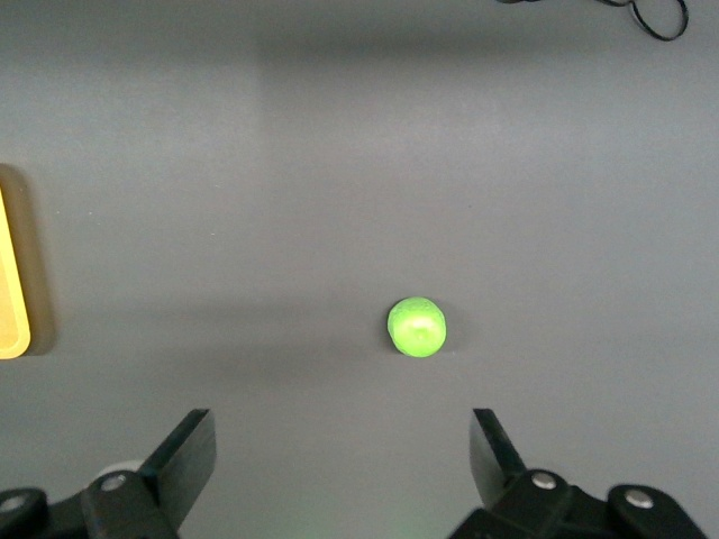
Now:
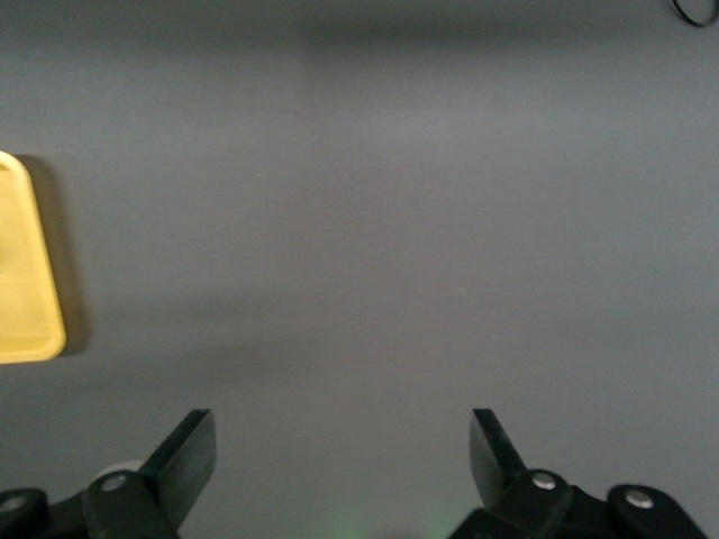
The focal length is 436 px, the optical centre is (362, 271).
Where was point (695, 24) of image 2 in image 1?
[661, 37]
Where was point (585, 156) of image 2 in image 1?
[546, 170]
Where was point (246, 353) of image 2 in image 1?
[205, 358]
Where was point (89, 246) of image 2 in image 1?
[56, 250]
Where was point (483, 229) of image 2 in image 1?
[440, 243]
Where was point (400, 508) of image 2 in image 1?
[358, 521]
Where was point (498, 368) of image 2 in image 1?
[457, 384]
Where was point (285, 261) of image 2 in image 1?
[242, 269]
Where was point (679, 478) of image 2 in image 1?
hidden
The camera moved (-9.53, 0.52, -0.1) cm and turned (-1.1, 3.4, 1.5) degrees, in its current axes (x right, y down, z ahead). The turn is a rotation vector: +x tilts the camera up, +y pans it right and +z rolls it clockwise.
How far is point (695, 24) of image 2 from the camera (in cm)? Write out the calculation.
Same point in image 1: (661, 37)
Lens distortion: small
Without the rotation = (661, 37) rotated by (1.1, -3.4, -1.5) degrees = (621, 28)
Disparity in x = 621 - 695 = -74 px
Pixels from centre = 621 - 362 = 259 px
Depth = (focal length * move right - pixels from centre * move ahead) / disparity = (436 * (-9.53) - 259 * (-0.1)) / (-74) = (-4155.08 - (-25.9)) / (-74) = -4129.18 / (-74) = 55.8 cm
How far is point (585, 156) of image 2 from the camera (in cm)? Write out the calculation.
Same point in image 1: (546, 170)
Lens distortion: small
Without the rotation = (546, 170) rotated by (1.1, -3.4, -1.5) degrees = (514, 159)
Disparity in x = 514 - 585 = -71 px
Pixels from centre = 514 - 362 = 152 px
Depth = (focal length * move right - pixels from centre * move ahead) / disparity = (436 * (-9.53) - 152 * (-0.1)) / (-71) = (-4155.08 - (-15.2)) / (-71) = -4139.88 / (-71) = 58.3 cm
